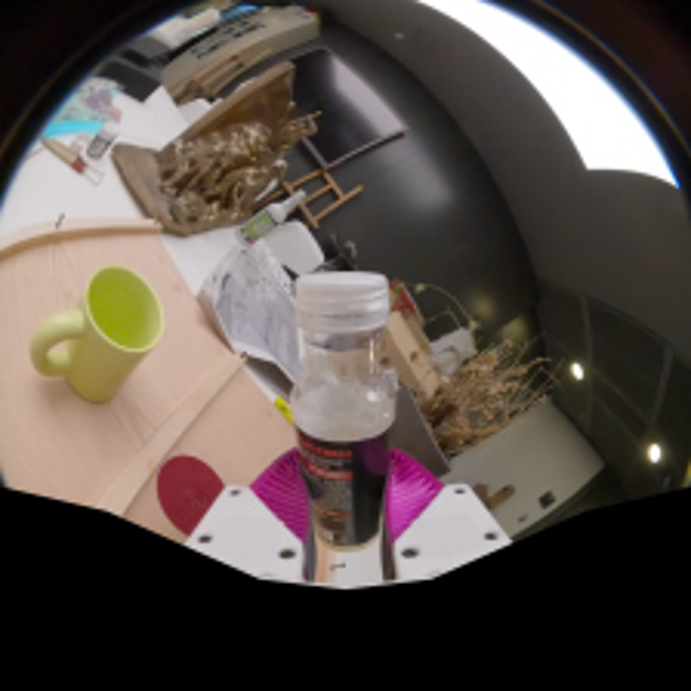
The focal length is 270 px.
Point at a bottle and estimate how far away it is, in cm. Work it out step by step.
Position in the image: (340, 396)
Opposite edges: (291, 410), (393, 410)
Apparent size = 393 - 291 = 102 px
Physical size ≈ 4.1 cm
Depth = focal length × physical size / apparent size = 270 × 4.1 / 102 = 10.9 cm
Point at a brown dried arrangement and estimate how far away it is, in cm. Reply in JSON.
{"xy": [492, 390], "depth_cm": 57.5}
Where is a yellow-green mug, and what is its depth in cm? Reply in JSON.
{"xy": [118, 319], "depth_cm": 17.5}
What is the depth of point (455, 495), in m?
0.089
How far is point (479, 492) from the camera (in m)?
2.791
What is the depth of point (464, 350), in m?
2.204
